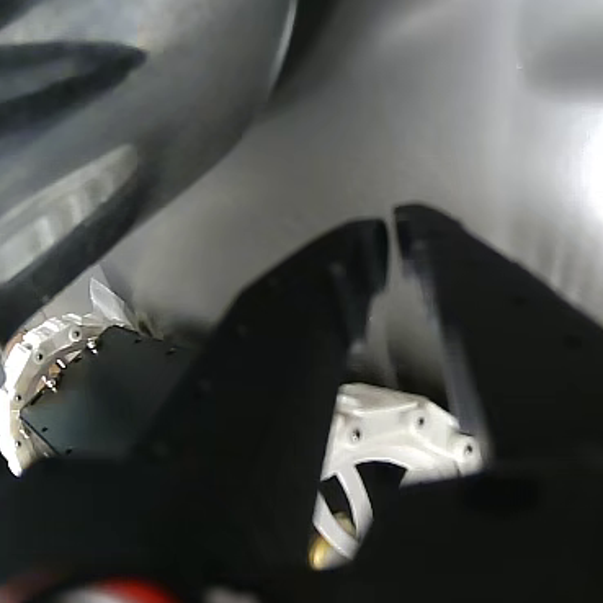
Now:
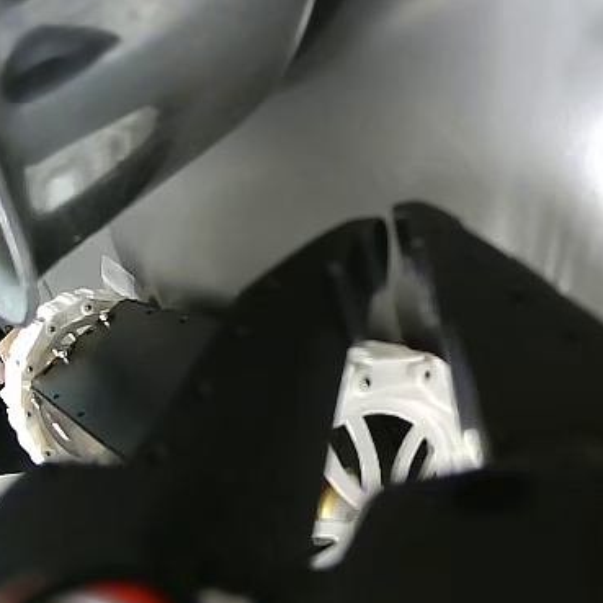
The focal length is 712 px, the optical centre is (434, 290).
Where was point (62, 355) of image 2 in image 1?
[51, 384]
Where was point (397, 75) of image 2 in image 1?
[383, 107]
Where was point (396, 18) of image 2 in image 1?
[380, 46]
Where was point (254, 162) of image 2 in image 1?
[237, 192]
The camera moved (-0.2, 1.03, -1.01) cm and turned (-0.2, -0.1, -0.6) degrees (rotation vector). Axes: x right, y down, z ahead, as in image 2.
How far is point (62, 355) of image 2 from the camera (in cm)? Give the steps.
Same point in image 1: (51, 384)
Lens distortion: too large to triangulate
Depth ≈ 32.1 cm
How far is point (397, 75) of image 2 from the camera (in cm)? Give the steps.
Same point in image 1: (383, 107)
Lens distortion: too large to triangulate
Depth ≈ 17.5 cm
